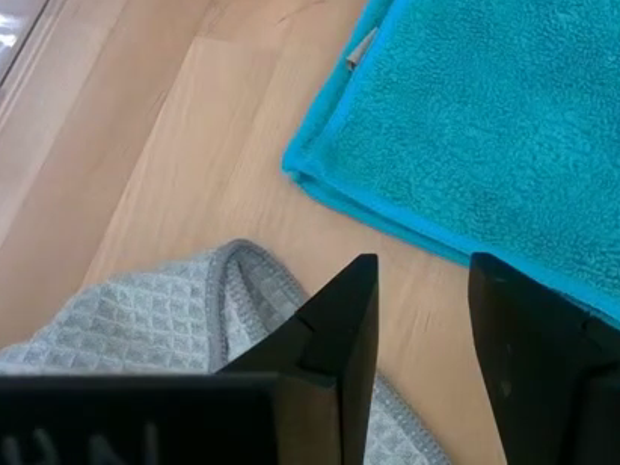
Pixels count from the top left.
<question>Would the fingertips stop short of being level with the teal towel at (x=512, y=139) if the gripper moved 2 inches the way it points?</question>
<answer>Yes</answer>
<question>Looking from the teal towel at (x=512, y=139) in the image, is the light grey towel at (x=172, y=319) up or down?</question>
<answer>Down</answer>
<question>Look at the teal towel at (x=512, y=139): is the light grey towel at (x=172, y=319) to its left or its right in the photo?</question>
<answer>Left</answer>
